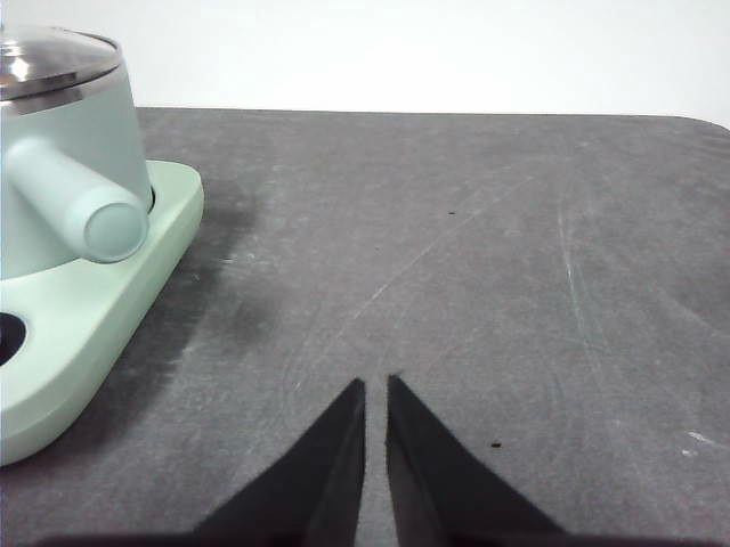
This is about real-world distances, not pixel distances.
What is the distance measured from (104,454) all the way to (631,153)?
57.8cm

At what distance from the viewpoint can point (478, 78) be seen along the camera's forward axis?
666 millimetres

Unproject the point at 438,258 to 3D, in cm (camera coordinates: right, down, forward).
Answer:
(4.9, -1.1, 39.1)

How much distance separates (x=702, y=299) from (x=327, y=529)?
1.180 ft

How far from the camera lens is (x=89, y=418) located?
0.259 metres

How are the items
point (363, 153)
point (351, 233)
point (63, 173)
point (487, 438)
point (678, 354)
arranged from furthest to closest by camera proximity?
point (363, 153) → point (351, 233) → point (678, 354) → point (487, 438) → point (63, 173)

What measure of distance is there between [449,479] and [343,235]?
1.136 ft

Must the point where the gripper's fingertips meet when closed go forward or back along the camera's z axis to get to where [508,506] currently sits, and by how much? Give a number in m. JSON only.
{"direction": "back", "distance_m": 0.052}

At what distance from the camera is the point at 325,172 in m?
0.521

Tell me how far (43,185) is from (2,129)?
0.043 metres

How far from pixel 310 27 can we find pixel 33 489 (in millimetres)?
581

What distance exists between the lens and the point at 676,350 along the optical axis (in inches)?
12.19

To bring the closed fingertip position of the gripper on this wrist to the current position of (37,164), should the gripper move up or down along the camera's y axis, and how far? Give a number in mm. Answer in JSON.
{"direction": "up", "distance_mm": 77}

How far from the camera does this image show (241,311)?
1.095 ft

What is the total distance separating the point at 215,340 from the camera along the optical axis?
310 millimetres

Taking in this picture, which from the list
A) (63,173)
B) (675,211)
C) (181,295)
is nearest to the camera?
(63,173)

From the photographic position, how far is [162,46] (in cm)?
65.6

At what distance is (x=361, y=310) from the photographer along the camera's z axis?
336 mm

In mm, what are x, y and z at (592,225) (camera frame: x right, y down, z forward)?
(185, -40, 438)

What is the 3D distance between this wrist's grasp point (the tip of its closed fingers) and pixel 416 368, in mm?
174

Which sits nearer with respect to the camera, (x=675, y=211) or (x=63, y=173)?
(x=63, y=173)

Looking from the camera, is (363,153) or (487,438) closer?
(487,438)

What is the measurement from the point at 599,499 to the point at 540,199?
0.305 meters

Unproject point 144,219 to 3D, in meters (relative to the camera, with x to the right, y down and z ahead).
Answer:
(-0.094, -0.021, 0.211)

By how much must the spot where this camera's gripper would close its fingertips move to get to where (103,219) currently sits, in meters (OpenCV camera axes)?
(-0.104, -0.050, 0.073)

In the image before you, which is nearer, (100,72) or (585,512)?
(585,512)

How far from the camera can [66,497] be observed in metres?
0.224
